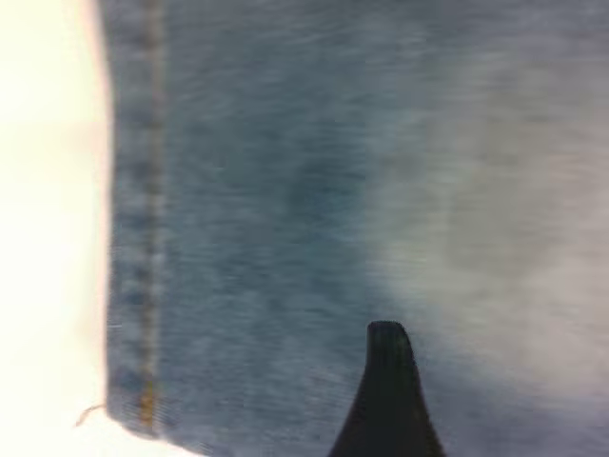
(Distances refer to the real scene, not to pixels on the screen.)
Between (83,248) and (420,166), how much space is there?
0.349 ft

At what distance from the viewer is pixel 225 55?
6.39 inches

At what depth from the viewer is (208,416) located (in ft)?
0.60

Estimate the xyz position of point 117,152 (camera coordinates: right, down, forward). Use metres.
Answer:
(-0.057, -0.025, 0.173)

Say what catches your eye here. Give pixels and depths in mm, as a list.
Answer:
- tan-stitched hem [143,237]: 181 mm

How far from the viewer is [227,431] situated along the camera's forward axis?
18.1 cm

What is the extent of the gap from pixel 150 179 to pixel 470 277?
9.7 cm

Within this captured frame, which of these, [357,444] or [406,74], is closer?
[357,444]

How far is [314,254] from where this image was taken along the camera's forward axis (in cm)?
16.8

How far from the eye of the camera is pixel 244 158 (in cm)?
16.9

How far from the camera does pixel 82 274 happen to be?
186 mm

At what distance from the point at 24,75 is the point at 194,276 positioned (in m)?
0.07

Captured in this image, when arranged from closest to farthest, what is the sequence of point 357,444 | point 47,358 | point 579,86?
1. point 357,444
2. point 579,86
3. point 47,358

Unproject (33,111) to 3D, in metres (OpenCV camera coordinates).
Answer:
(-0.080, -0.036, 0.170)

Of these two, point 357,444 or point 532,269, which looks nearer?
point 357,444

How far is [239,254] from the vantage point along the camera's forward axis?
17.4cm

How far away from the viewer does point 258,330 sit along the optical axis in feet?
0.57

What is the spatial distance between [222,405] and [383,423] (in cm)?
10.4
